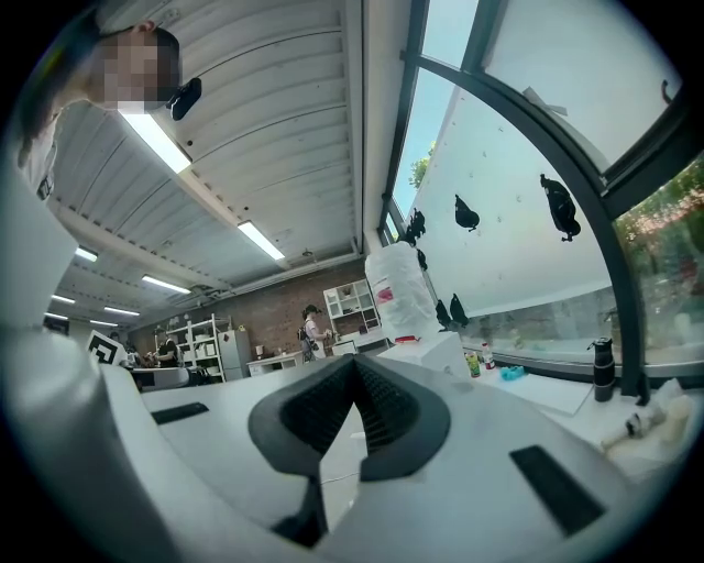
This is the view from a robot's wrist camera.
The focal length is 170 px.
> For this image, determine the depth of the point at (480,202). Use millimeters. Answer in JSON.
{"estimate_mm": 822}
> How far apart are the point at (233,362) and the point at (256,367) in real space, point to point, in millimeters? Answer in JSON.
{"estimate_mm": 590}
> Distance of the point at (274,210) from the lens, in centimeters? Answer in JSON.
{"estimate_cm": 234.8}
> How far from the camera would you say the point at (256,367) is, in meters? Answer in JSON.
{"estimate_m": 3.046}
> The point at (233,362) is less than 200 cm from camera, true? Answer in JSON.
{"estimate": false}
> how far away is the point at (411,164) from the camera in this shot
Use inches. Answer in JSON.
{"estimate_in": 56.4}
